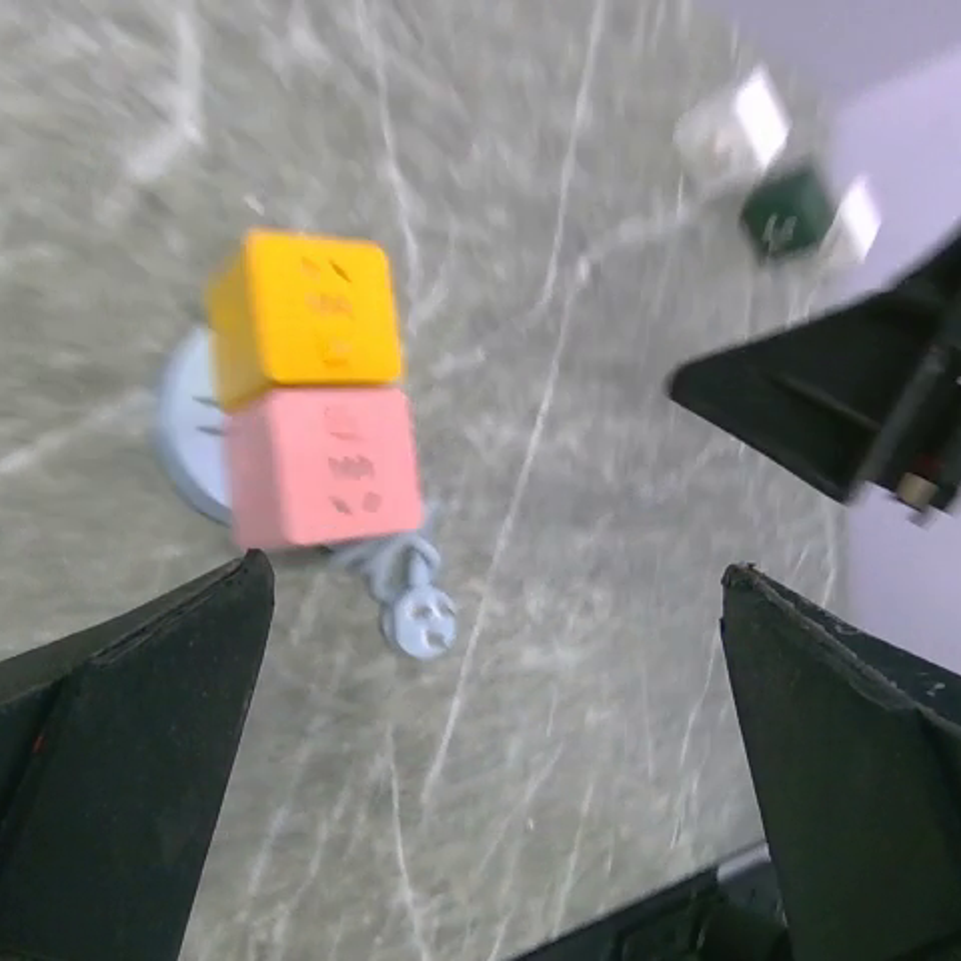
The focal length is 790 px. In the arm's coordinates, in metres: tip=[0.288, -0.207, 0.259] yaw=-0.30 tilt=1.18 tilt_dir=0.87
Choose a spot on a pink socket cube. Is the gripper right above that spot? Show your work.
Pink socket cube: pixel (325, 467)
Where the gripper would land: (113, 580)
Offset right in the image ≈ 0.047 m
Offset up in the image ≈ 0.044 m
Image right, in the arm's axes = (cos(yaw), sin(yaw)) = (cos(-0.30), sin(-0.30)) = (0.955, -0.296)
Image up, in the arm's axes = (-sin(yaw), cos(yaw)) = (0.296, 0.955)
Move = offset right × image right + offset up × image up = 0.047 × (0.955, -0.296) + 0.044 × (0.296, 0.955) = (0.058, 0.028) m
New position = tip + move = (0.288, -0.207) + (0.058, 0.028) = (0.346, -0.179) m
Distance to move = √(0.058² + 0.028²) = 0.064 m
Lined up (within 0.02 m)? 0.064 ≥ 0.02, so no
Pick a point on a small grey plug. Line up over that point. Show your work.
Small grey plug: pixel (423, 623)
Where the gripper would land: (113, 580)
Offset right in the image ≈ 0.158 m
Offset up in the image ≈ -0.020 m
Image right, in the arm's axes = (cos(yaw), sin(yaw)) = (cos(-0.30), sin(-0.30)) = (0.955, -0.296)
Image up, in the arm's axes = (-sin(yaw), cos(yaw)) = (0.296, 0.955)
Move = offset right × image right + offset up × image up = 0.158 × (0.955, -0.296) + (-0.020) × (0.296, 0.955) = (0.145, -0.066) m
New position = tip + move = (0.288, -0.207) + (0.145, -0.066) = (0.433, -0.273) m
Distance to move = √(0.145² + (-0.066)²) = 0.159 m
Lined up already (within 0.02 m)? 0.159 ≥ 0.02, so no
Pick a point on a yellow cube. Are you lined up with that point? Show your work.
Yellow cube: pixel (305, 307)
Where the gripper would land: (113, 580)
Offset right in the image ≈ 0.036 m
Offset up in the image ≈ 0.105 m
Image right, in the arm's axes = (cos(yaw), sin(yaw)) = (cos(-0.30), sin(-0.30)) = (0.955, -0.296)
Image up, in the arm's axes = (-sin(yaw), cos(yaw)) = (0.296, 0.955)
Move = offset right × image right + offset up × image up = 0.036 × (0.955, -0.296) + 0.105 × (0.296, 0.955) = (0.065, 0.090) m
New position = tip + move = (0.288, -0.207) + (0.065, 0.090) = (0.353, -0.117) m
Distance to move = √(0.065² + 0.090²) = 0.111 m
Lined up (within 0.02 m)? 0.111 ≥ 0.02, so no
